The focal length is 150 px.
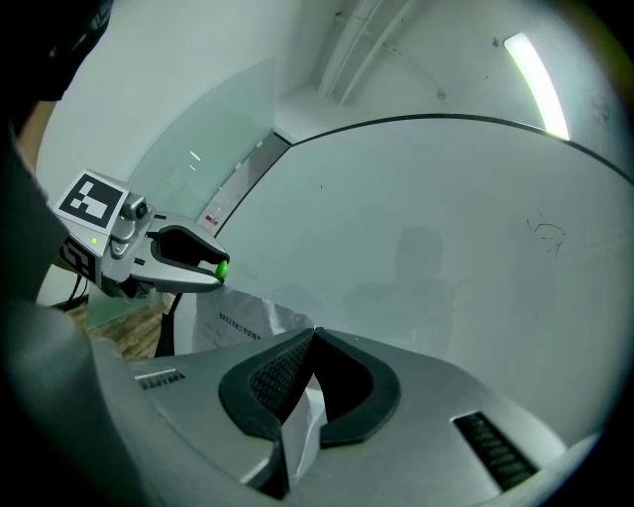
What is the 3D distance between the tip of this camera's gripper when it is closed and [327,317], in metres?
0.035

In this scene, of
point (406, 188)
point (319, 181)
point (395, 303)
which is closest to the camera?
point (395, 303)

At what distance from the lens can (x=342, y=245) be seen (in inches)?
6.74

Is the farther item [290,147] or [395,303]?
[290,147]

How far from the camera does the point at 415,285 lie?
0.109m

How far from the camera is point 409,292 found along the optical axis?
0.109 meters

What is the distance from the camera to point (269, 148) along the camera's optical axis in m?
1.528

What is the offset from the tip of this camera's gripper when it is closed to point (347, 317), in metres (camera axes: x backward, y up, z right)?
(-0.021, -0.006, 0.033)

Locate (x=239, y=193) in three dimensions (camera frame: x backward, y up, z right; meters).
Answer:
(-1.860, 0.814, -1.094)

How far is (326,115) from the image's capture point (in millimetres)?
1515

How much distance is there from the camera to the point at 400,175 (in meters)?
0.174

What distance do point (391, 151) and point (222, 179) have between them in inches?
59.48

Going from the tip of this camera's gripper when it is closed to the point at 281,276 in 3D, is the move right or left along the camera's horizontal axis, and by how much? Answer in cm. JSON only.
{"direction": "left", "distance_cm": 4.2}

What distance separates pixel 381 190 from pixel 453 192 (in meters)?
0.086

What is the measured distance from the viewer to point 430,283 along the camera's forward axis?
0.338 feet

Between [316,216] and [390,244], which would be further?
[316,216]

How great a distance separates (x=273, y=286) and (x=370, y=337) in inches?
5.46

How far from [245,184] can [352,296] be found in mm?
2088

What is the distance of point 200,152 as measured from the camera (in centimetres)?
77.3

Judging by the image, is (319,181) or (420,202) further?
(319,181)

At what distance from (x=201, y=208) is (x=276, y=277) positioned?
1480 millimetres

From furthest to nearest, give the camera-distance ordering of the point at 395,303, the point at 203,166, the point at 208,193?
the point at 208,193
the point at 203,166
the point at 395,303

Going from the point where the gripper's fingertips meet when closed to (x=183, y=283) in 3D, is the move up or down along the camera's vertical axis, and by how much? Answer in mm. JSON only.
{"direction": "up", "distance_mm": 20}

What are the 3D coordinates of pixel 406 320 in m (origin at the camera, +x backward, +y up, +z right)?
(-0.101, -0.053, 0.069)

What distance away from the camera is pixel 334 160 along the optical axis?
11.35 inches

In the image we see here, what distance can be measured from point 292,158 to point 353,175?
0.319 m

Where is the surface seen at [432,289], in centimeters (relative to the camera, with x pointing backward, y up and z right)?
(-10.0, -3.0, 9.1)
